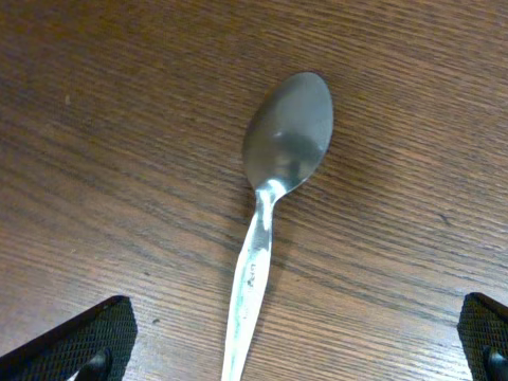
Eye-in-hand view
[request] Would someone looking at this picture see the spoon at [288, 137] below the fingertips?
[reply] no
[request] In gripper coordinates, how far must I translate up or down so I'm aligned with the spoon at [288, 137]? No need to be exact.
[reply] up by 4 centimetres
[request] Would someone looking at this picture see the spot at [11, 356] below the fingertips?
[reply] yes
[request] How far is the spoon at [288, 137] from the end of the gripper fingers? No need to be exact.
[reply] approximately 5 centimetres
